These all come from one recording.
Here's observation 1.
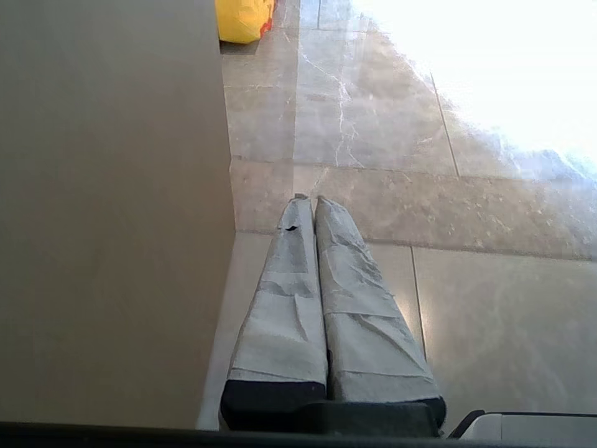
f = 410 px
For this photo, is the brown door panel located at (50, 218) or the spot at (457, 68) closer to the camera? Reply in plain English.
From the camera's viewpoint, the closer of the brown door panel located at (50, 218) and the spot at (457, 68) is the brown door panel located at (50, 218).

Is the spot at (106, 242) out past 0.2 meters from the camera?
Yes.

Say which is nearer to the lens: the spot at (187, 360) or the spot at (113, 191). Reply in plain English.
Of the spot at (113, 191) and the spot at (187, 360), the one nearer the lens is the spot at (113, 191).

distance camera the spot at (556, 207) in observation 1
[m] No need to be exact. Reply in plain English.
The camera sees the spot at (556, 207) in observation 1 at a depth of 1.06 meters.

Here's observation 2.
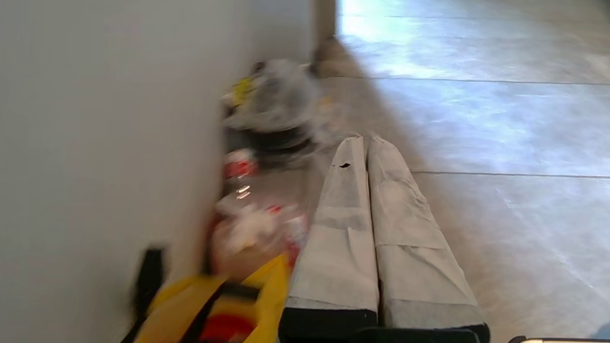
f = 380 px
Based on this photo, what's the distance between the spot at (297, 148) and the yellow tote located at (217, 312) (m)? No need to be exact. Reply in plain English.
The spot at (297, 148) and the yellow tote located at (217, 312) are 0.48 meters apart.

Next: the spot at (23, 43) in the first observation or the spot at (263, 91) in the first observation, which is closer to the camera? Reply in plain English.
Between the spot at (23, 43) in the first observation and the spot at (263, 91) in the first observation, the one that comes first in depth is the spot at (23, 43) in the first observation.

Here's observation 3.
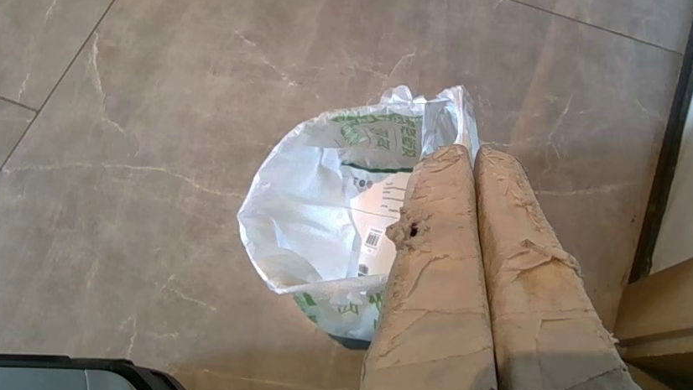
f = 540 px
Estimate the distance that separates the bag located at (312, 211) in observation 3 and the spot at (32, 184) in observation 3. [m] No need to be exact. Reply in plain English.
The 3D distance between the bag located at (312, 211) in observation 3 and the spot at (32, 184) in observation 3 comes to 0.43 meters.

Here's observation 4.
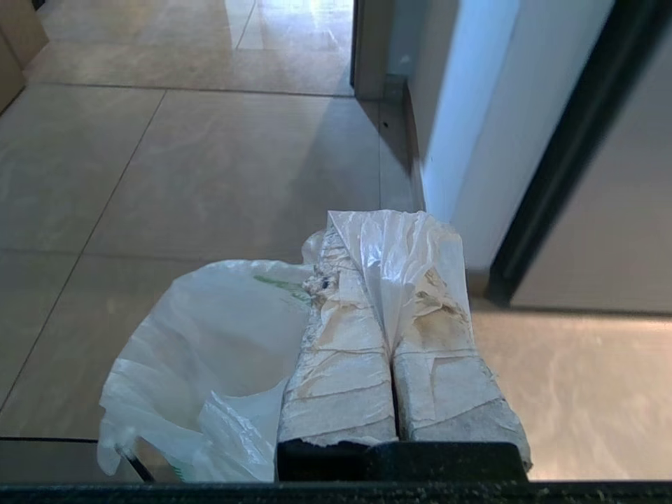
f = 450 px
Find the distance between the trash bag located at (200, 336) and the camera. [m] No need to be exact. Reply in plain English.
The distance between the lens and the trash bag located at (200, 336) is 0.29 meters.

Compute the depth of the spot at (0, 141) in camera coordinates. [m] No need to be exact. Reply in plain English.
The spot at (0, 141) lies at roughly 1.16 meters from the camera.

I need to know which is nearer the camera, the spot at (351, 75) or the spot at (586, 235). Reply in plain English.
In the depth comparison of the spot at (351, 75) and the spot at (586, 235), the closer one is the spot at (586, 235).

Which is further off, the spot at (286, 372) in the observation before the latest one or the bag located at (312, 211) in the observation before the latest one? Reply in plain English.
Ranking the spot at (286, 372) in the observation before the latest one and the bag located at (312, 211) in the observation before the latest one by depth, the farther comes out as the spot at (286, 372) in the observation before the latest one.

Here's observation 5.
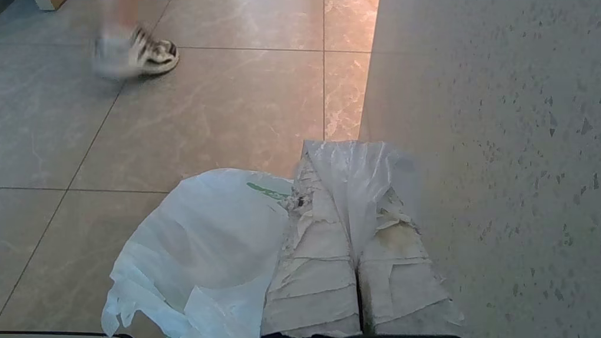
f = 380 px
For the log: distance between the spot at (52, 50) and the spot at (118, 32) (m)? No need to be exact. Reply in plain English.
Going straight from the spot at (52, 50) to the spot at (118, 32) covers 0.39 meters.

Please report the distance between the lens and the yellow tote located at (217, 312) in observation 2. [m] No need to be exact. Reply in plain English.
The yellow tote located at (217, 312) in observation 2 is at a depth of 0.54 meters.

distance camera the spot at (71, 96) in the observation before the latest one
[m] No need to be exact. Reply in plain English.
The spot at (71, 96) in the observation before the latest one has a depth from the camera of 1.29 meters.

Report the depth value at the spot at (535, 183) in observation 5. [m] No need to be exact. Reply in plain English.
The distance from the camera to the spot at (535, 183) in observation 5 comes out to 0.15 meters.

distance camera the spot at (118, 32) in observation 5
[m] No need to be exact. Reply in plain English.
The photo places the spot at (118, 32) in observation 5 at a depth of 1.10 meters.

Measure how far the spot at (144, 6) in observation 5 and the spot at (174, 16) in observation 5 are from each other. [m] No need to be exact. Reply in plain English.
As the crow flies, the spot at (144, 6) in observation 5 to the spot at (174, 16) in observation 5 is 0.13 meters.

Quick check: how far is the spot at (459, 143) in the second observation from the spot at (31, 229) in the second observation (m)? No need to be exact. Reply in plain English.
distance from the spot at (459, 143) in the second observation to the spot at (31, 229) in the second observation is roughly 0.94 meters

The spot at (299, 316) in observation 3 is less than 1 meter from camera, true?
Yes.

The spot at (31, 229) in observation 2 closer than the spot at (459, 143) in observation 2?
Yes.

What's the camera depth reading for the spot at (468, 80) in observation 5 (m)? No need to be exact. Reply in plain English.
The camera is separated from the spot at (468, 80) in observation 5 by 0.23 meters.

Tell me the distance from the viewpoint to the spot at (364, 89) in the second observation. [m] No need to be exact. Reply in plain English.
As far as I can tell, the spot at (364, 89) in the second observation is 1.16 meters from the camera.

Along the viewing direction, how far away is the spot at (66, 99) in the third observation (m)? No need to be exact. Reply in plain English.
Seen from the camera, the spot at (66, 99) in the third observation lies at a depth of 0.81 meters.

